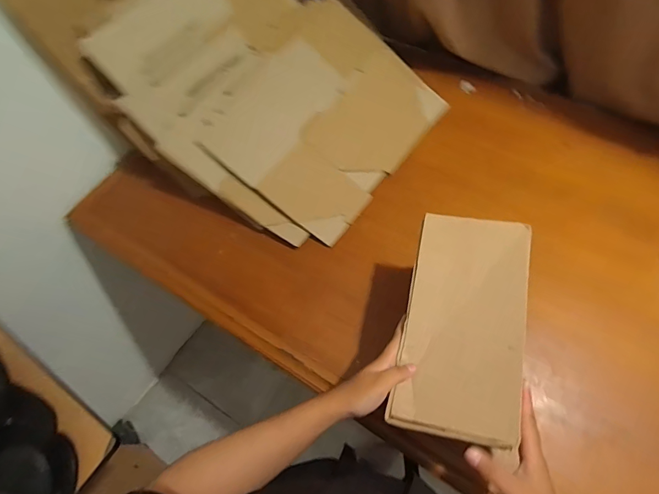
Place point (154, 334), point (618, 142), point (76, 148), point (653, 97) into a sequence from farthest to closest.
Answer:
point (154, 334)
point (76, 148)
point (618, 142)
point (653, 97)

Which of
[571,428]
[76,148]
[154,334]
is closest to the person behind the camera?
[571,428]

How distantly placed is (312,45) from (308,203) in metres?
0.340

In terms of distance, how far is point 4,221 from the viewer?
2.593 feet

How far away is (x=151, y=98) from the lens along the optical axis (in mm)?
705

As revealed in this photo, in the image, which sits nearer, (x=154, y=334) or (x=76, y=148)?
(x=76, y=148)

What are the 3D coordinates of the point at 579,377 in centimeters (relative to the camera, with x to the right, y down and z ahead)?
(36.7, 19.1, 53.7)

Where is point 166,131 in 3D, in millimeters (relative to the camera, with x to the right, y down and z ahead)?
(-285, -203, 704)

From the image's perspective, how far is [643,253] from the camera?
62.0 centimetres

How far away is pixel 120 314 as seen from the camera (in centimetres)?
117.9

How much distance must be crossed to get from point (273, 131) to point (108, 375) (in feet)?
3.168

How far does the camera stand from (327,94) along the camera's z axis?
0.781 m

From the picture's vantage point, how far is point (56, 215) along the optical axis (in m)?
0.884

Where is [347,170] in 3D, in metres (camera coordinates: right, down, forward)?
(0.038, -0.147, 0.746)

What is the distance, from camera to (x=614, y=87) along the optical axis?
70.9cm

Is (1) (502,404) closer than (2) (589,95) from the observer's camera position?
Yes

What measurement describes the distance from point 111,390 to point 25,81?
931mm

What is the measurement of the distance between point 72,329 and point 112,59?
29.39 inches

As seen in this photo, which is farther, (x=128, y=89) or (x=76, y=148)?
(x=76, y=148)

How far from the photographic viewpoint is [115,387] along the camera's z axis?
1243mm

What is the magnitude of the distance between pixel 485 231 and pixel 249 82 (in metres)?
0.527

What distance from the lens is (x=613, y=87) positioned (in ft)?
2.329

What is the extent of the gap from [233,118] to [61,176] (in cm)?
40.7
